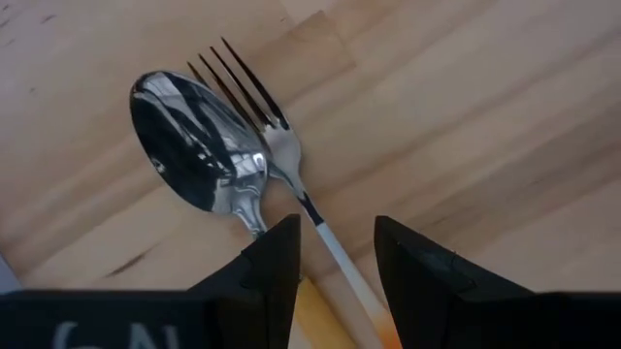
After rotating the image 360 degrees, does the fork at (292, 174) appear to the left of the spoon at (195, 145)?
No
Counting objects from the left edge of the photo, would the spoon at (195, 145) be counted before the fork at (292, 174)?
Yes
